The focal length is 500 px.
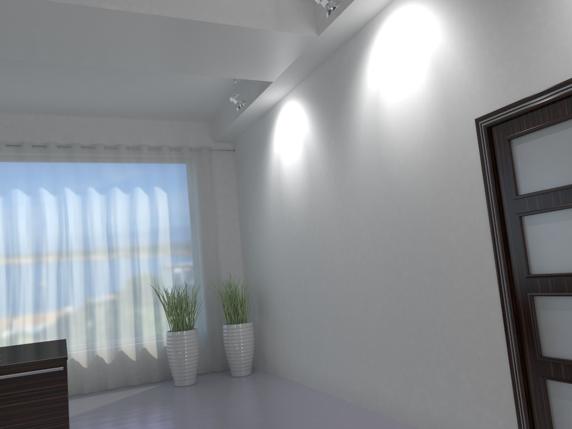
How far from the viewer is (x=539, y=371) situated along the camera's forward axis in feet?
8.98

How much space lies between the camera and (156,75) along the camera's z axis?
543 centimetres

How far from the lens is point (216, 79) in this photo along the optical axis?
569 cm

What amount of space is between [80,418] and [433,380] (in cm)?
345

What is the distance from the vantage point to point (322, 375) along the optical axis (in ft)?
16.4

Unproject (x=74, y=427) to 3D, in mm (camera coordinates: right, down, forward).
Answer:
(-1948, 1959, 4565)

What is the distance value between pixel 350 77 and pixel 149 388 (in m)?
4.30

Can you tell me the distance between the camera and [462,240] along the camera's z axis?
10.5 ft

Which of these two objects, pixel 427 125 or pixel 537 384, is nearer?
pixel 537 384

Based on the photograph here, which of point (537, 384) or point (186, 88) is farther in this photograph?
point (186, 88)

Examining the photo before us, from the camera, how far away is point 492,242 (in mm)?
2969

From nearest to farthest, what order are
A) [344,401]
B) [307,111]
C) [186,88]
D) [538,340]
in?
1. [538,340]
2. [344,401]
3. [307,111]
4. [186,88]

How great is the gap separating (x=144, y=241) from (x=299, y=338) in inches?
98.1

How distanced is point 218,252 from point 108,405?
2.43 meters

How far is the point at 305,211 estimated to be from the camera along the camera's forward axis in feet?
17.1

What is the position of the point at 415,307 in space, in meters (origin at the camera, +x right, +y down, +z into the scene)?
(0.96, 0.68, 3.65)

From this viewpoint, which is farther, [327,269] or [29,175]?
[29,175]

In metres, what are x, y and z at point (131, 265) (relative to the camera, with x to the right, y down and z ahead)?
(-2.00, 0.65, 6.40)

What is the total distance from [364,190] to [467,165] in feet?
3.85

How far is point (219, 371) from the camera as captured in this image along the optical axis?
21.8 ft

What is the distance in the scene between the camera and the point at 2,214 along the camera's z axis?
5878 mm

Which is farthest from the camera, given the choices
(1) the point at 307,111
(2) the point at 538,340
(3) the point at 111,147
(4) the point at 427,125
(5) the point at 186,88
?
(3) the point at 111,147

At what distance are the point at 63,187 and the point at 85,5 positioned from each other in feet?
10.9
